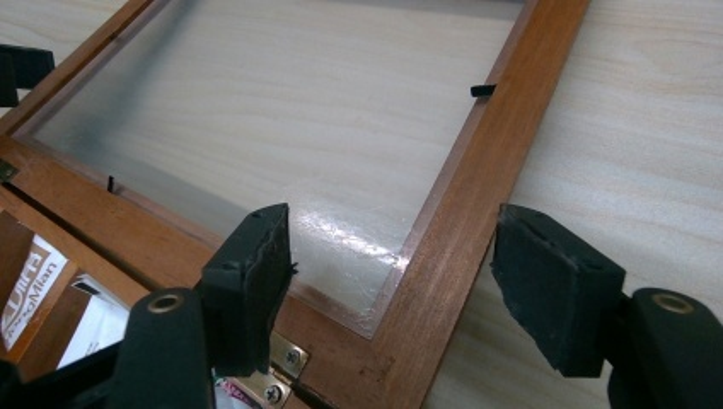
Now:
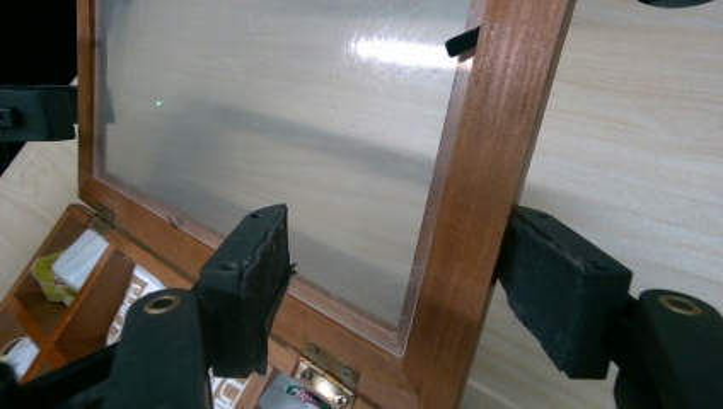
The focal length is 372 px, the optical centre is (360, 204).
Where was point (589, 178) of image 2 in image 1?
[569, 123]
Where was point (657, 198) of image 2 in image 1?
[645, 145]
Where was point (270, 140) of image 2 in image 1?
[208, 87]
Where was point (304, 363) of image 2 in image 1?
hidden
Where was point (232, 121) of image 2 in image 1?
[166, 67]
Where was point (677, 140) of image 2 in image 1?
[670, 79]
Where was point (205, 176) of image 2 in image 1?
[134, 130]
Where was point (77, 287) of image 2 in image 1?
out of view
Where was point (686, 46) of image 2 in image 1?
out of view
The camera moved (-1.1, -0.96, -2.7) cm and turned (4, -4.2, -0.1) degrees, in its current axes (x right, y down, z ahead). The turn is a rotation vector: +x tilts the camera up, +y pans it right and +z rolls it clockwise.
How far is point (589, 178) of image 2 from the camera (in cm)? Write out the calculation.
In image 1: (569, 123)
Lens distortion: small
Corrected for the turn = (569, 123) rotated by (-4, 4.2, 0.1) degrees = (604, 147)
Shift in y = 147 - 178 = -31 px
Pixels from centre = 147 - 204 = -57 px
Depth = (focal length * move down - pixels from centre * move ahead) / shift = (372 * (-0.96) - (-57) * (-2.7)) / (-31) = (-357.12 - 153.9) / (-31) = -511.02 / (-31) = 16.5 cm
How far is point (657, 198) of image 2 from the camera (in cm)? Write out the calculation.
In image 1: (645, 145)
Lens distortion: small
Corrected for the turn = (645, 145) rotated by (-4, 4.2, 0.1) degrees = (688, 169)
Shift in x = 688 - 657 = 31 px
Pixels from centre = 688 - 360 = 328 px
Depth = (focal length * move right - pixels from centre * move ahead) / shift = (372 * (-1.1) - 328 * (-2.7)) / 31 = (-409.2 - (-885.6)) / 31 = 476.4 / 31 = 15.4 cm
